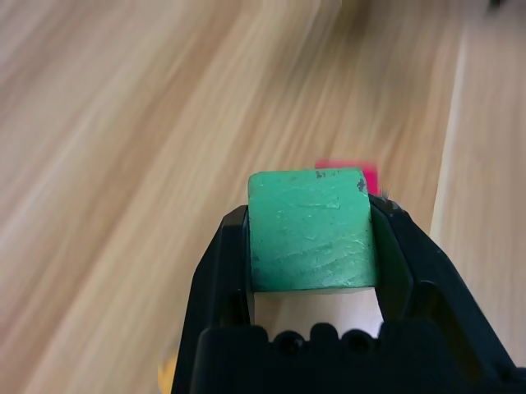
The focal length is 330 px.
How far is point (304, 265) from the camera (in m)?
0.101
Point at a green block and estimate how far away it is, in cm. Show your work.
Position in the image: (309, 215)
Opposite edges: (250, 234), (372, 228)
Span in pixels = √((372 - 250)² + (234 - 228)²) = 122 px
True span ≈ 3.9 cm
Depth = focal length × true span / span in pixels = 330 × 3.9 / 122 = 10.5 cm
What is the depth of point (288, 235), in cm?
10.5
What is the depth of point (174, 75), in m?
0.309
